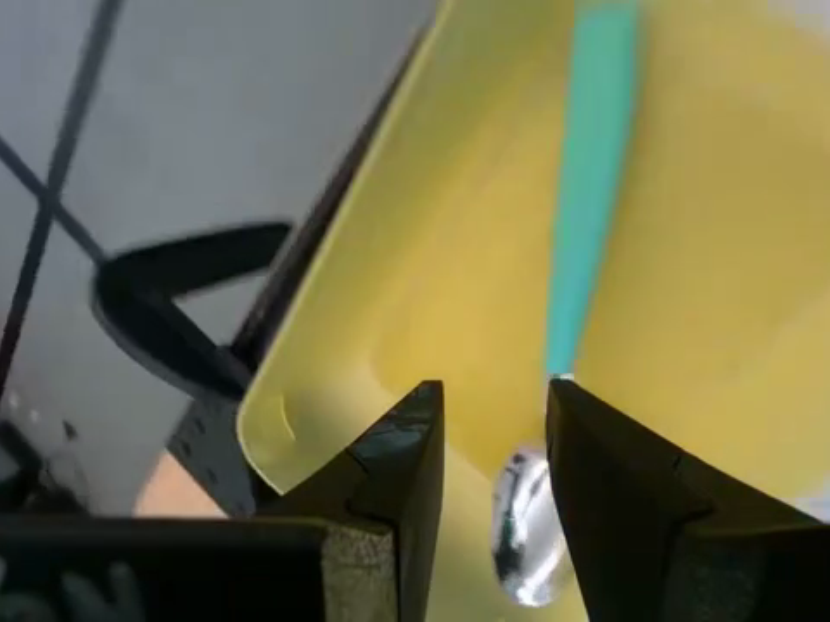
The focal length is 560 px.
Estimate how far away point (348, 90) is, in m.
1.133
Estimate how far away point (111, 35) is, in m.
1.362
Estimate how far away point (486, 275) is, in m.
0.201
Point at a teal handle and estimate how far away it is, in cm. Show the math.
Position in the image: (602, 49)
Endpoints: (559, 185), (618, 191)
Size in pixels = sqrt((618 - 559)^2 + (191 - 185)^2) = 59 px
Physical size ≈ 1.8 cm
Depth = focal length * physical size / size in pixels = 560 * 1.8 / 59 = 17.1 cm
